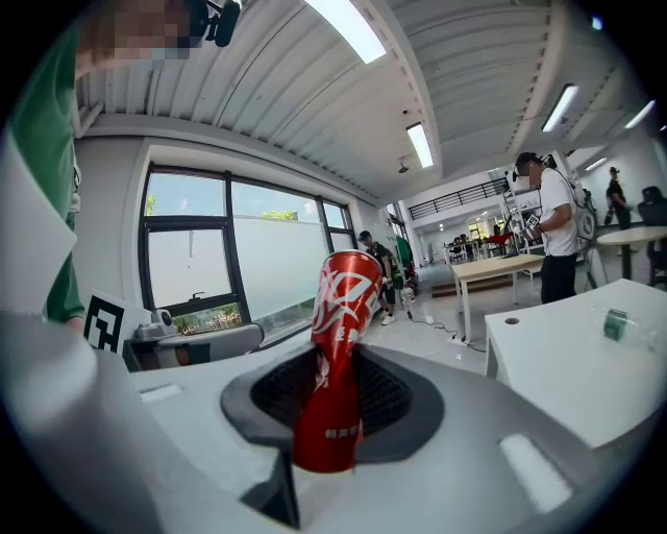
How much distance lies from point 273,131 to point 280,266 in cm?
171.9

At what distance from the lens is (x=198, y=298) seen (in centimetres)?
120.4

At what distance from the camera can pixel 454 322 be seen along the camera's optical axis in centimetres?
180.7

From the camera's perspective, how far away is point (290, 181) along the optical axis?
218.2cm

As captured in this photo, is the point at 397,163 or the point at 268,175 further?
the point at 397,163

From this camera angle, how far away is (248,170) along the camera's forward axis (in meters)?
1.66

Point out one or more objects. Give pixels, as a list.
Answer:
- can [339, 334]

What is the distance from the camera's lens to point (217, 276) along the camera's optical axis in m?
1.38

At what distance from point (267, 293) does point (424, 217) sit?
4.87 metres

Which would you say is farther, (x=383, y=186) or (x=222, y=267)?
(x=383, y=186)

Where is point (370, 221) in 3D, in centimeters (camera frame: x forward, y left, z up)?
(374.9, -85.4, 112.2)

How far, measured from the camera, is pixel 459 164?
258.6cm

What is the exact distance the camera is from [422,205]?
4.42 metres

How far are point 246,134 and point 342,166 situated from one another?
1.64 metres

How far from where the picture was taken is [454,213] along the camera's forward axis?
154.22 inches

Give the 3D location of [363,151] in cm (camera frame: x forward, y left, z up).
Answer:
(220.8, -44.5, 187.6)

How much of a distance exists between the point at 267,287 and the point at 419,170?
3822 mm

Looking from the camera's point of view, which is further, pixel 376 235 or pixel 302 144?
pixel 376 235
